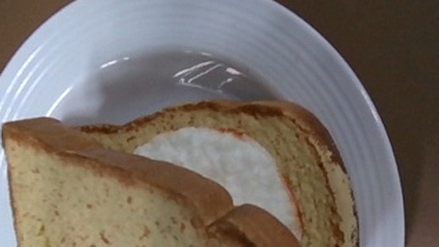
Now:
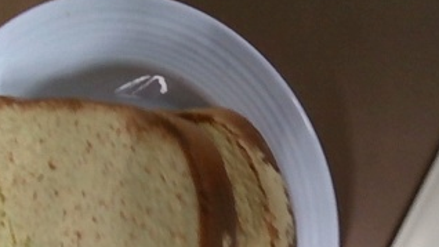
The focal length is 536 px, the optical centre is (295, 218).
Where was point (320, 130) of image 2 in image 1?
[387, 130]
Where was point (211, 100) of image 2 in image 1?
[275, 93]
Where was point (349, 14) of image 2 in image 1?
[426, 8]
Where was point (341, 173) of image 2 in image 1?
[406, 176]
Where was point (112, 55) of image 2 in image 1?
[173, 41]
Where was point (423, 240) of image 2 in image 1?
out of view
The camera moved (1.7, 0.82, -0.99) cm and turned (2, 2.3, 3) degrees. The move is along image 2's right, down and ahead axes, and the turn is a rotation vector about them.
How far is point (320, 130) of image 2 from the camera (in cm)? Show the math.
Match in image 1: (387, 130)
Lens distortion: small
Corrected for the turn = (387, 130) rotated by (-2, -2.3, -3) degrees = (360, 145)
Parallax in x = 360 - 320 = 40 px
Pixels from centre = 360 - 295 = 65 px
Depth = (focal length · move right - pixels from centre · move ahead) / parallax = (536 · 1.7 - 65 · (-0.99)) / 40 = (911.2 - (-64.35)) / 40 = 975.55 / 40 = 24.4 cm
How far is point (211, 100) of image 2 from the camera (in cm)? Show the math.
Match in image 1: (275, 93)
Lens distortion: small
Corrected for the turn = (275, 93) rotated by (-2, -2.3, -3) degrees = (248, 114)
Parallax in x = 248 - 211 = 37 px
Pixels from centre = 248 - 295 = -47 px
Depth = (focal length · move right - pixels from centre · move ahead) / parallax = (536 · 1.7 - (-47) · (-0.99)) / 37 = (911.2 - 46.53) / 37 = 864.67 / 37 = 23.4 cm
